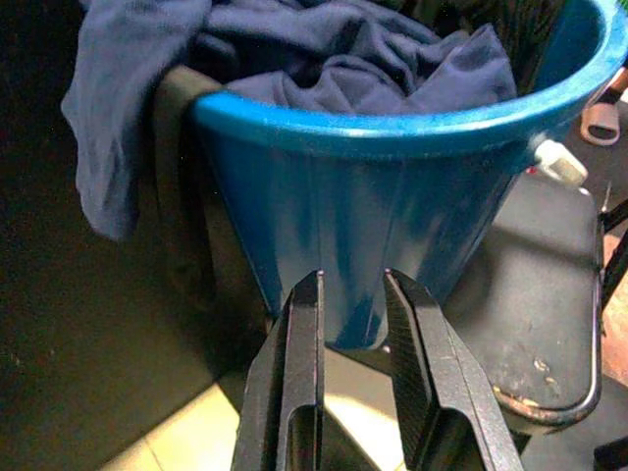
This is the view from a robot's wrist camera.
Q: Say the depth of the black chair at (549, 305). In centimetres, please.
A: That's 40.4 cm.
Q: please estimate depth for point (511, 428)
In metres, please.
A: Roughly 0.333 m.
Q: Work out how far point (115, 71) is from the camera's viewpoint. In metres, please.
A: About 0.178 m.
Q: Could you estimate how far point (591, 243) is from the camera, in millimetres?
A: It's roughly 464 mm from the lens.
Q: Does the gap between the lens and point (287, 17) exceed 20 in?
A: nope
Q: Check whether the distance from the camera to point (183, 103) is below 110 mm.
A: nope
